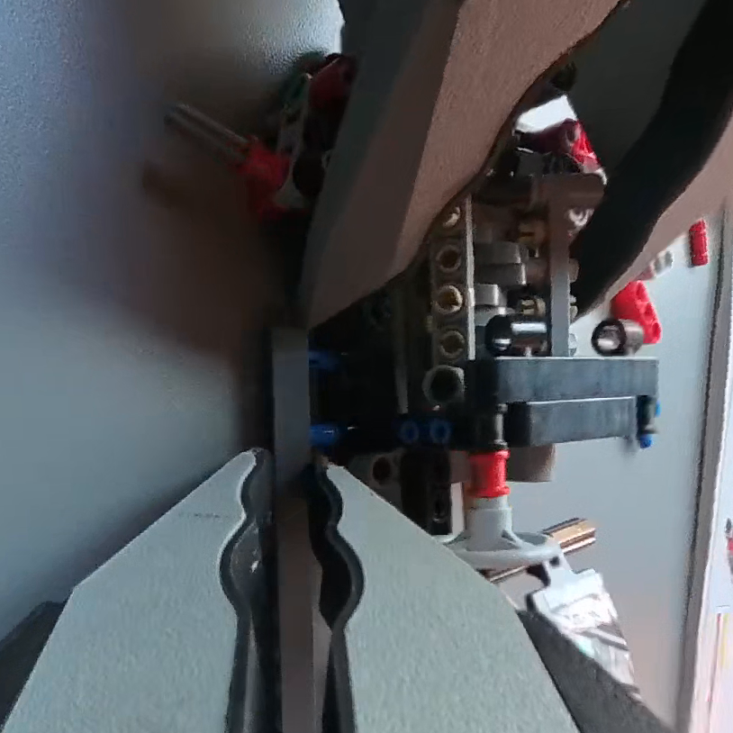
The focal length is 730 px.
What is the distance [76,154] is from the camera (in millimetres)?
133

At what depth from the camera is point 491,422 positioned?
134 mm

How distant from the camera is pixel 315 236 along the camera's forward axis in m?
0.145

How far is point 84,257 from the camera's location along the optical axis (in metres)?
0.131
